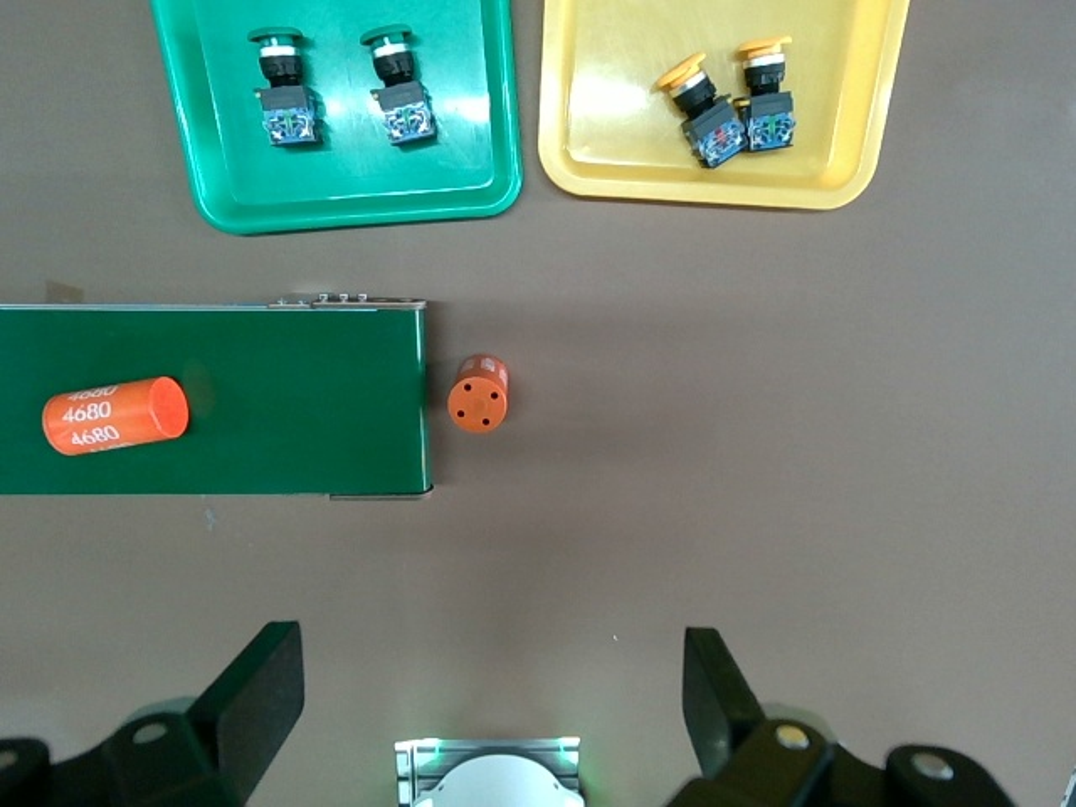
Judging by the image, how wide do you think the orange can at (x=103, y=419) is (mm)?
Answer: 47 millimeters.
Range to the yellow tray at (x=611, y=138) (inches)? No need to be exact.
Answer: 20 inches.
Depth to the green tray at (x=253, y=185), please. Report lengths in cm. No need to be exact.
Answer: 52 centimeters.
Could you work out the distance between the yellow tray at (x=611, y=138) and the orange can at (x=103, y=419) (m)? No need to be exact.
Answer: 0.44 meters.
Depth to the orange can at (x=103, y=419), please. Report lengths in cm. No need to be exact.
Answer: 47 centimeters.
